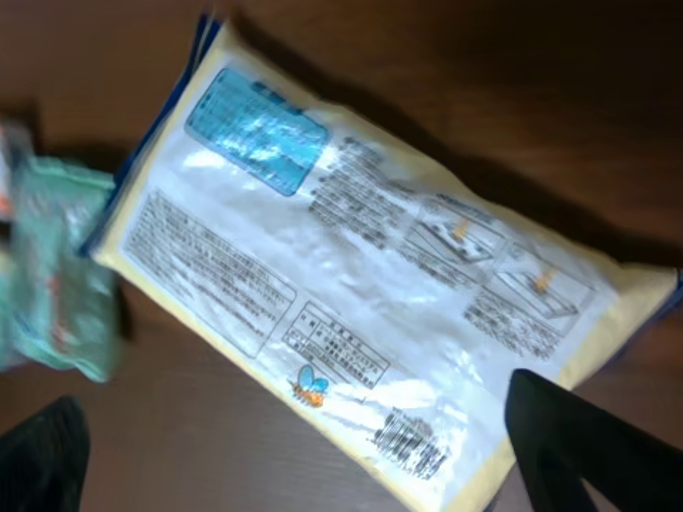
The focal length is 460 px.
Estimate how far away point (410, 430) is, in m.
0.175
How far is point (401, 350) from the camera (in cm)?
17.4
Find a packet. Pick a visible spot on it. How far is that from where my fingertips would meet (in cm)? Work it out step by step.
Where the fingertips would meet: pixel (281, 423), depth ≈ 9.5 cm
Packet: pixel (373, 286), depth ≈ 17.7 cm
Ahead = object depth - fingertip depth = 17.7 - 9.5 = 8.2 cm
Right of the fingertips ≈ 3.5 cm
Down from the fingertips ≈ -2.2 cm
Distance = √(ahead² + right² + down²) = √(8.2² + 3.5² + (-2.2)²) = 9.2 cm
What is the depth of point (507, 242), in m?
0.159
